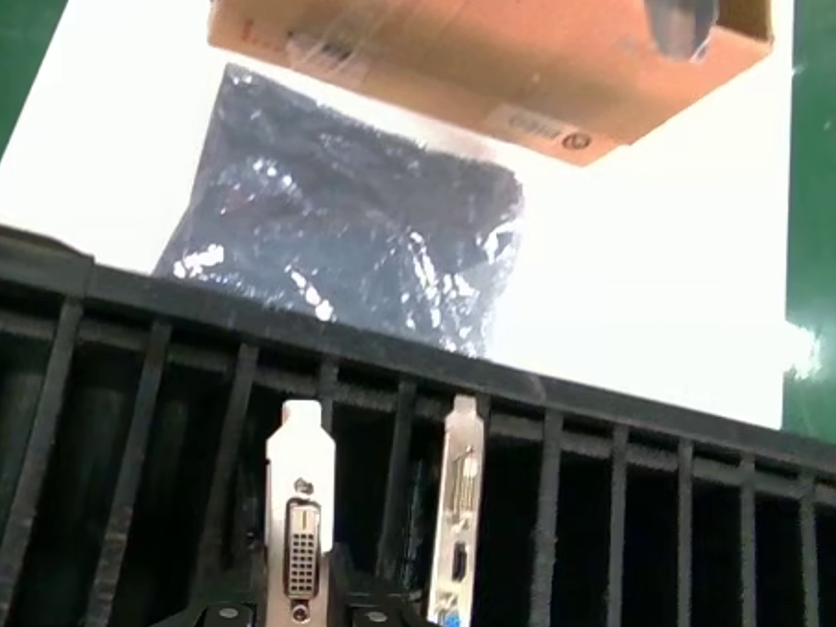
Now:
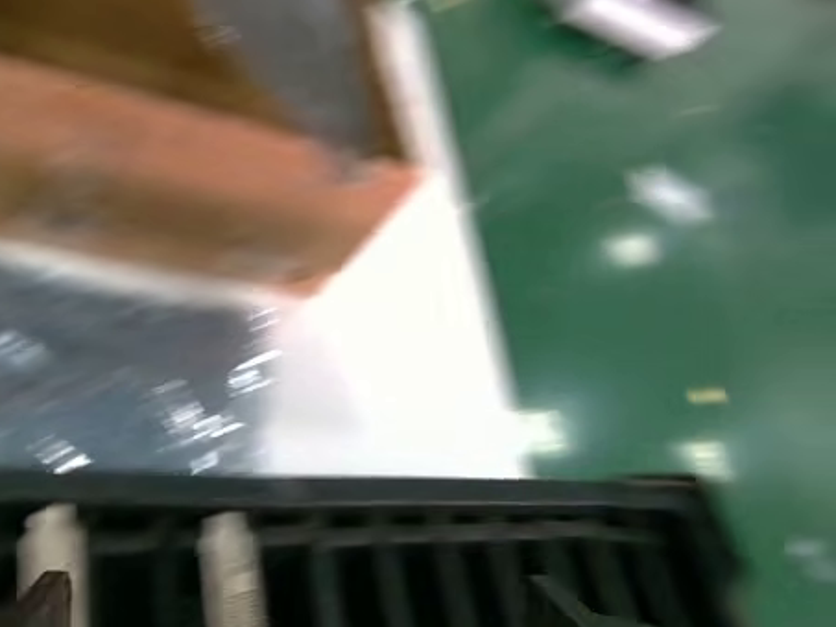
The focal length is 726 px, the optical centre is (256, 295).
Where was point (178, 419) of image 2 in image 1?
[418, 271]
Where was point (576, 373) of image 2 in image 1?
out of view
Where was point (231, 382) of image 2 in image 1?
[479, 244]
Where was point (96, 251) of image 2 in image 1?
[366, 85]
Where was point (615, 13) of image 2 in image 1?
out of view
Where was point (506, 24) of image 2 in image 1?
out of view
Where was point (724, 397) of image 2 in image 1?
out of view
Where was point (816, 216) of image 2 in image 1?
out of view
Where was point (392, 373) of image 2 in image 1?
[658, 267]
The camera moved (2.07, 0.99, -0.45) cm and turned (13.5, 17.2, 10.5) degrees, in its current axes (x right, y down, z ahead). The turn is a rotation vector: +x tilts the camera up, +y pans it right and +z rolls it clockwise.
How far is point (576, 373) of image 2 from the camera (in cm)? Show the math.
Match in image 1: out of view, so can't triangulate
Estimated depth ≈ 188.6 cm
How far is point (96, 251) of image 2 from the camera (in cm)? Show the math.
Match in image 1: (366, 85)
Lens distortion: small
Without the rotation = (366, 85) rotated by (-13.5, -17.2, -10.5) degrees = (123, 265)
Parallax in x = 123 - 96 = 27 px
Pixels from centre = 123 - 256 = -133 px
Depth = (focal length × move right - pixels from centre × move ahead) / parallax = (726 × 2.07 - (-133) × (-0.45)) / 27 = (1502.82 - 59.85) / 27 = 1442.97 / 27 = 53.4 cm
